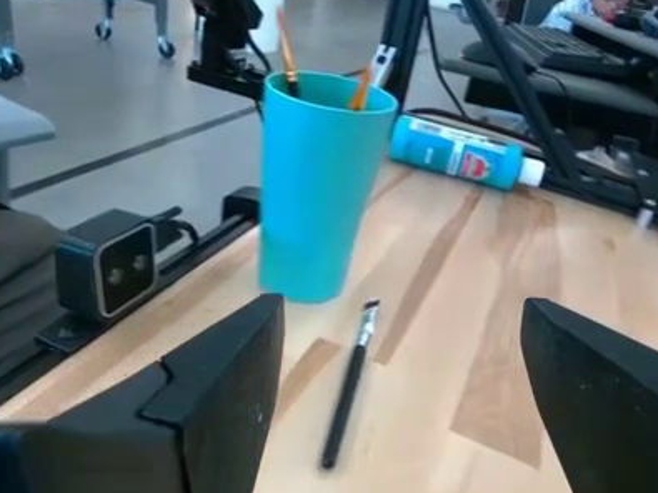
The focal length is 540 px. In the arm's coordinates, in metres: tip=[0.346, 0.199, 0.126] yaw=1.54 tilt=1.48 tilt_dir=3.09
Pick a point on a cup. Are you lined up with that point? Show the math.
Cup: pixel (319, 182)
Spot straight below the gripper: below the picture
Error right in the picture ≈ -0.022 m
Error up in the picture ≈ 0.191 m
Picture right, in the arm's axes = (cos(yaw), sin(yaw)) = (cos(1.54), sin(1.54)) = (0.031, 1.000)
Picture up, in the arm's axes = (-sin(yaw), cos(yaw)) = (-1.000, 0.031)
Move = error right × picture right + error up × picture up = -0.022 × (0.031, 1.000) + 0.191 × (-1.000, 0.031) = (-0.192, -0.016) m
Target = tip + move = (0.346, 0.199) + (-0.192, -0.016) = (0.154, 0.183) m
Length of the move = √((-0.192)² + (-0.016)²) = 0.193 m
Lined up (within 0.02 m)? 0.193 ≥ 0.02, so no
